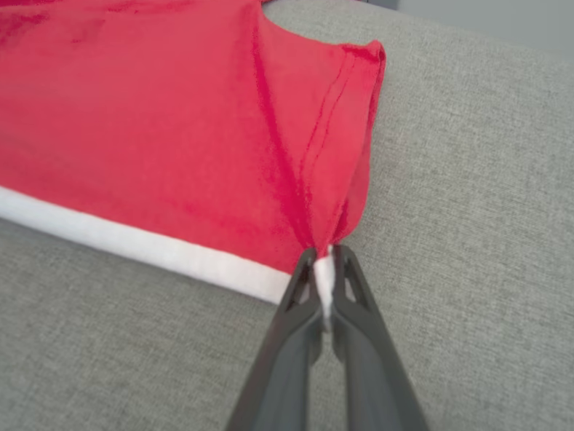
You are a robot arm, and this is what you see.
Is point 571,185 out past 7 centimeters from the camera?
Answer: Yes
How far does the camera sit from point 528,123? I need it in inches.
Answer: I'd estimate 6.9 inches.
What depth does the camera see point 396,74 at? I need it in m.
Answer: 0.195 meters.
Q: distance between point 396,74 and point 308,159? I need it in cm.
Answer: It's about 8.9 centimeters.
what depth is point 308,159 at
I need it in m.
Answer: Close to 0.147 meters.
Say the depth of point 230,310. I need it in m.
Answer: Close to 0.134 meters.
